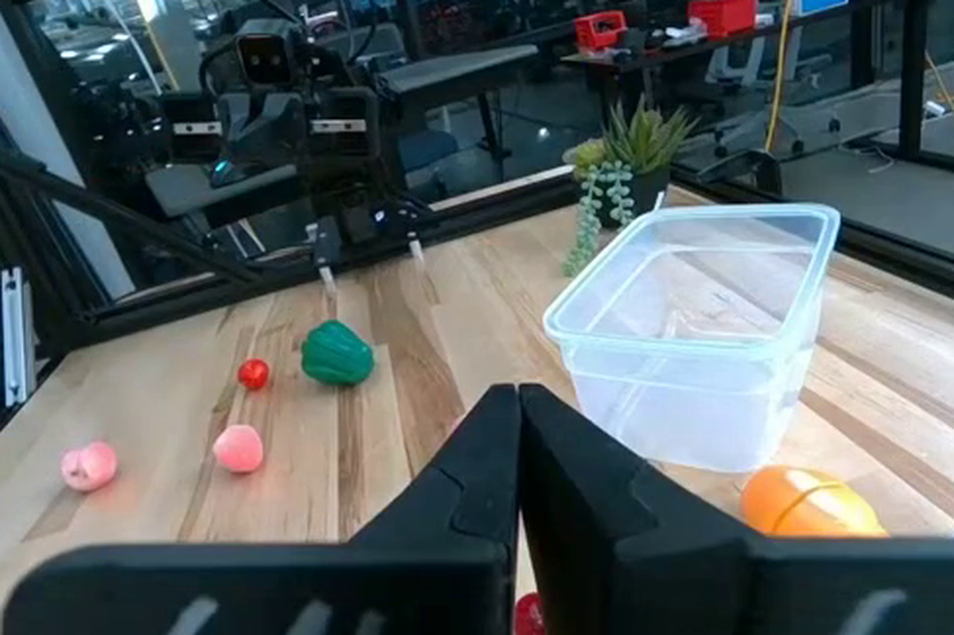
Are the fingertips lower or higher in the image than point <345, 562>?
higher
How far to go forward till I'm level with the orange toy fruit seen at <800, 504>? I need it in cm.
11.2 centimeters
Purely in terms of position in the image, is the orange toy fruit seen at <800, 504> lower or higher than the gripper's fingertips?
lower
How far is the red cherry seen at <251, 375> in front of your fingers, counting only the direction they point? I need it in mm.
364 millimeters
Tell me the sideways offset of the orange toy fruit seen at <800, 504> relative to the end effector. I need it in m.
right: 0.123 meters
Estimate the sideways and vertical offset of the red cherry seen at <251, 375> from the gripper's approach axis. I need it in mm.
left: 182 millimeters / down: 181 millimeters
